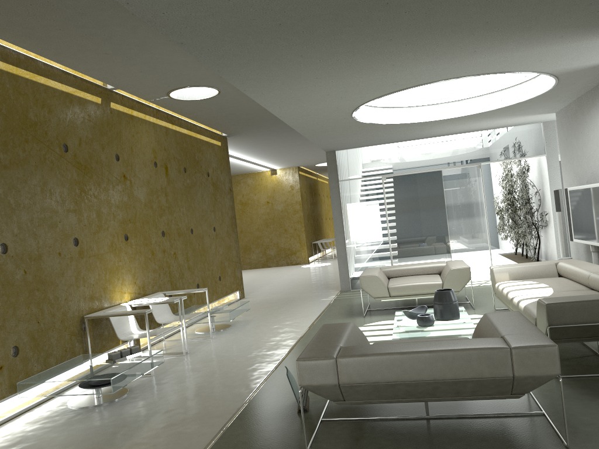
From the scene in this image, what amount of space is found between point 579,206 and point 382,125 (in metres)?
2.92

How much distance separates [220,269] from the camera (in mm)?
9457

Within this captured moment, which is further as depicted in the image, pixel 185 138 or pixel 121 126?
pixel 185 138

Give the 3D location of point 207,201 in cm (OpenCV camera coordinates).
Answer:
(-164, -40, 921)

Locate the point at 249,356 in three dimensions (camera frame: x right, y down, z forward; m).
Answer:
(-0.54, 1.44, 5.65)

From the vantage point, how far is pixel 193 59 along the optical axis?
5680mm

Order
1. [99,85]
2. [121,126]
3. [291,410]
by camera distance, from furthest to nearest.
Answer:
[121,126] → [99,85] → [291,410]

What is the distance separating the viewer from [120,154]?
653cm

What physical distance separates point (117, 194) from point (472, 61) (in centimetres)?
431

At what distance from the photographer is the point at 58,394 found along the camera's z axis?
4336 millimetres

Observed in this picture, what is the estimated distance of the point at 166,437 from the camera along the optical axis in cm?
362

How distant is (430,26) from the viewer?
376cm

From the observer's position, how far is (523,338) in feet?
9.86

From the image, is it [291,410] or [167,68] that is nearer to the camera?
[291,410]

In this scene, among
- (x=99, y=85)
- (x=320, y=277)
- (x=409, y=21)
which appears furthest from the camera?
(x=320, y=277)

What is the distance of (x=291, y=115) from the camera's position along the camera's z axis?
20.7 feet

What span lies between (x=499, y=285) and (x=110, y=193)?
15.6 feet

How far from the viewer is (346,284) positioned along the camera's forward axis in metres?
9.96

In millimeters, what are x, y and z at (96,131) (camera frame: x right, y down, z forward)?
(-2375, -1087, 6080)

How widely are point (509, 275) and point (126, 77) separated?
16.9 feet

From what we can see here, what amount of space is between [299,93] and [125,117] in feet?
8.89

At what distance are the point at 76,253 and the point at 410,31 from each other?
13.0 feet

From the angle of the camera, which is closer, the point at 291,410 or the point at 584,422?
the point at 584,422
